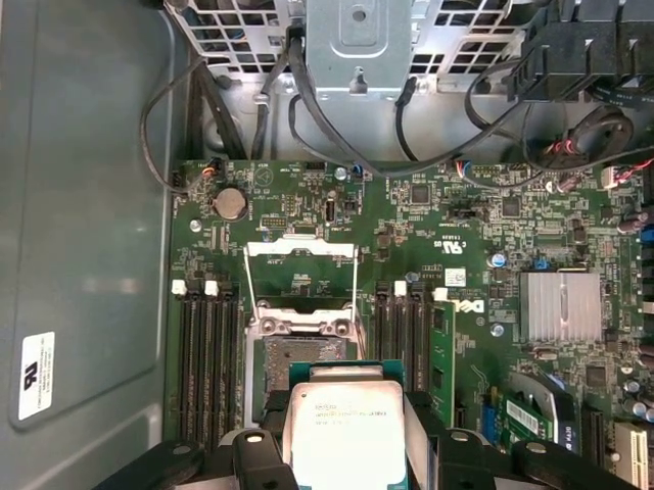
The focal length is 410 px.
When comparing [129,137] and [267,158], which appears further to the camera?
[267,158]

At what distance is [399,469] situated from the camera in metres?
0.153

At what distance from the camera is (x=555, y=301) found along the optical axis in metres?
0.244

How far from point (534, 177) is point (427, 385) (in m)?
0.146

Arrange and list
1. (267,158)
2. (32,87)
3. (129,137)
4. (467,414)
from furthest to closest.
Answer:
(267,158) → (467,414) → (129,137) → (32,87)

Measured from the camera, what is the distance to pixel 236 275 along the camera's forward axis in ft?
0.862

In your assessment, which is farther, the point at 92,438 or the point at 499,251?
the point at 499,251

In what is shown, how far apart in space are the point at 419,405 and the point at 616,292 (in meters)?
0.193

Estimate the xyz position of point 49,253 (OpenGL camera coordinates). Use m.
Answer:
(-0.109, -0.002, -0.159)

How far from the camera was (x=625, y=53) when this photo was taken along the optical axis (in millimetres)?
188

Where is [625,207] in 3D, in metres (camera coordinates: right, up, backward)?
(0.193, 0.027, -0.256)

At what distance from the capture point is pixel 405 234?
0.856 ft

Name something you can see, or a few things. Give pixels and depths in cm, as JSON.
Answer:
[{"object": "finned heatsink", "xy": [560, 304], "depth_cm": 24.3}, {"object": "cpu cover", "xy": [302, 248], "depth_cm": 26.3}]

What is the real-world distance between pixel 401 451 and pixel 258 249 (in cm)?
15.2

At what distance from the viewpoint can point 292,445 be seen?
0.500ft

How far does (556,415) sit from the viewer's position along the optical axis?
0.605ft

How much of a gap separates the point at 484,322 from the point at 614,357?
8.3cm

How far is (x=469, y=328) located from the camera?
0.255m
